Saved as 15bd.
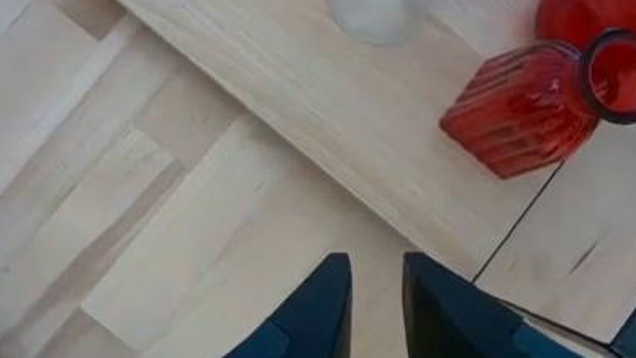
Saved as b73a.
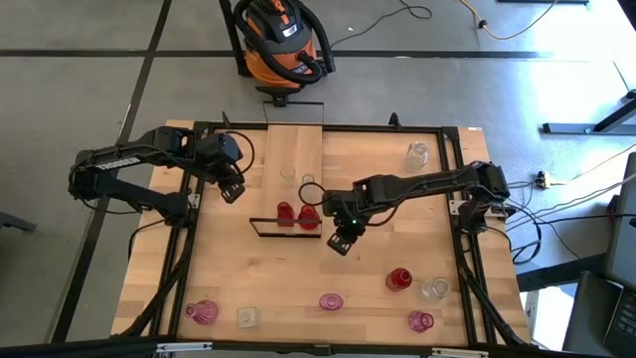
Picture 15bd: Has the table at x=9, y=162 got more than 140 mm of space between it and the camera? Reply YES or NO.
YES
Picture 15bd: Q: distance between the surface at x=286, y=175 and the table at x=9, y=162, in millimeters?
Around 167 mm
